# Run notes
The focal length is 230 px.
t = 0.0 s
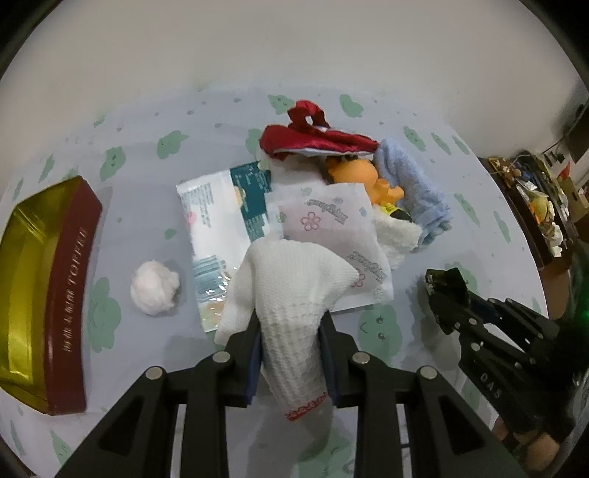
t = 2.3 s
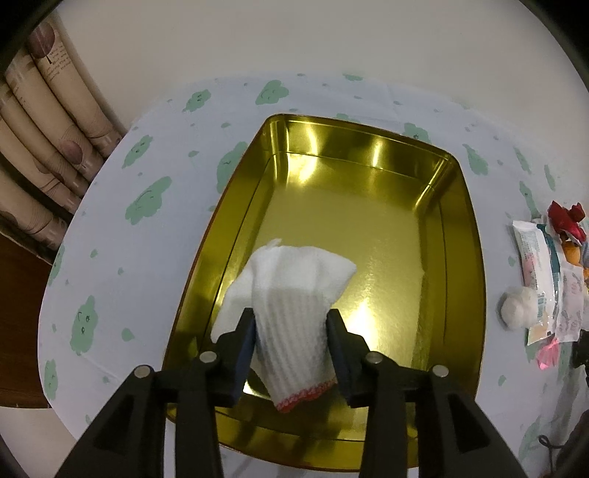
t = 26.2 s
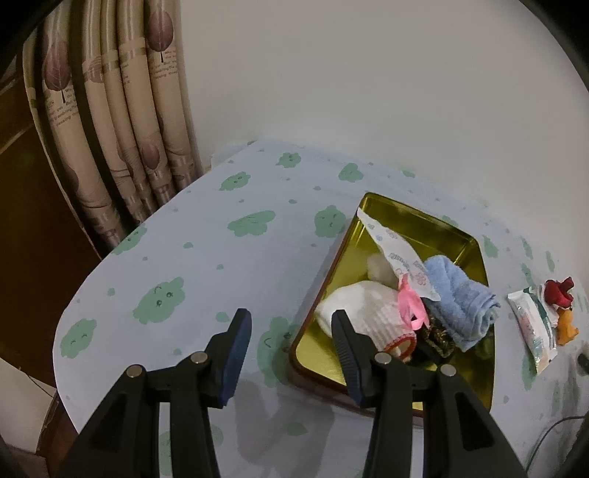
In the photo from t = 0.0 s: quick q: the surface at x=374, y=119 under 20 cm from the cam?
Nope.
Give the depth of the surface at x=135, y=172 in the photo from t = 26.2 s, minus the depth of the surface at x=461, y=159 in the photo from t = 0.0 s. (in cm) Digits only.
14.4
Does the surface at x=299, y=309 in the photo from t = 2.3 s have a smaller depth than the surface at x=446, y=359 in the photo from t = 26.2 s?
Yep.
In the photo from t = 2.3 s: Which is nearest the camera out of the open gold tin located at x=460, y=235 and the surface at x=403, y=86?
open gold tin located at x=460, y=235
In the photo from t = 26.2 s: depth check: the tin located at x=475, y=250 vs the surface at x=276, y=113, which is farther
surface at x=276, y=113
